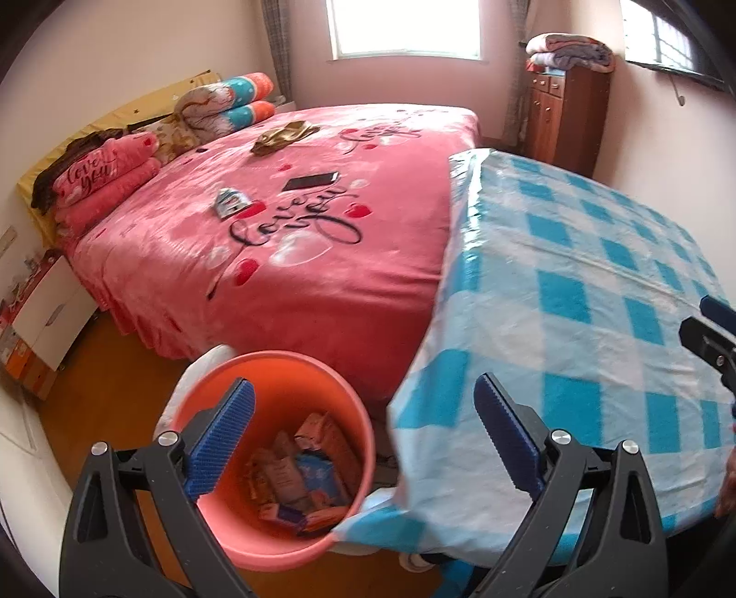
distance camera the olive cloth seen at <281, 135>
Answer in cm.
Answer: 96.5 cm
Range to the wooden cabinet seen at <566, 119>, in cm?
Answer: 104.2 cm
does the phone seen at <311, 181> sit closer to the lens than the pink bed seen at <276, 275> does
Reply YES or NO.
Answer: NO
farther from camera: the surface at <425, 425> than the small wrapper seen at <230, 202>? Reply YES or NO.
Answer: NO
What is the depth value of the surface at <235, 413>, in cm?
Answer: 9.1 cm
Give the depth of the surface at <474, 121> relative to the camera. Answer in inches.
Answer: 48.8 in
